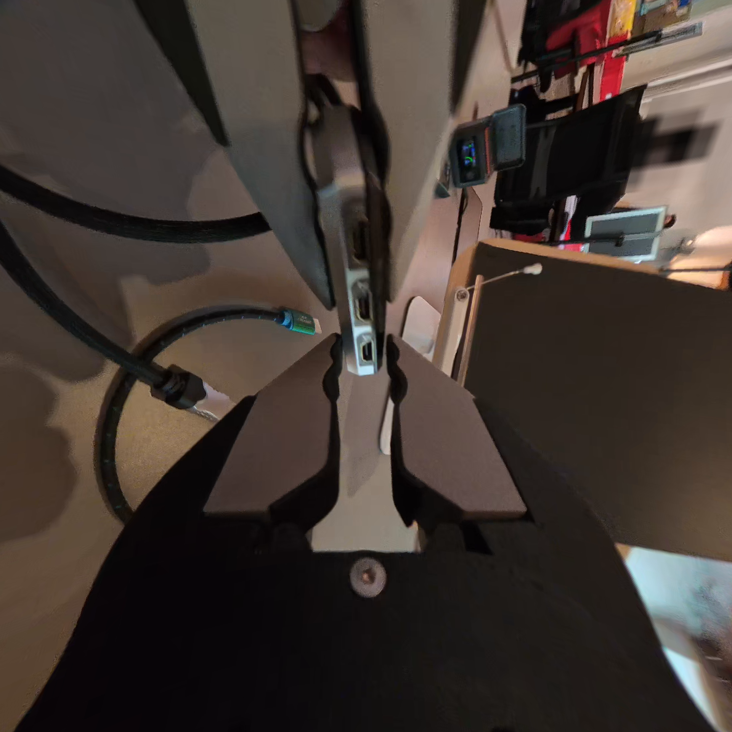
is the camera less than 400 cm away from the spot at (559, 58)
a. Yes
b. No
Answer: a.
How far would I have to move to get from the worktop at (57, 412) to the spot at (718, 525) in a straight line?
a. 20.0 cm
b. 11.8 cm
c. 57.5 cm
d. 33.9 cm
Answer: c.
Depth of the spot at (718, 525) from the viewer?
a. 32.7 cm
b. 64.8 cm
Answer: a.
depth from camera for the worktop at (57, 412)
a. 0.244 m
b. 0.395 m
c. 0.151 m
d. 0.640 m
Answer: c.
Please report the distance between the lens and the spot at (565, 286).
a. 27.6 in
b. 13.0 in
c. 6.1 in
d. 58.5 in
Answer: b.
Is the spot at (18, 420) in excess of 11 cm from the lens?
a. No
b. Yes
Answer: b.
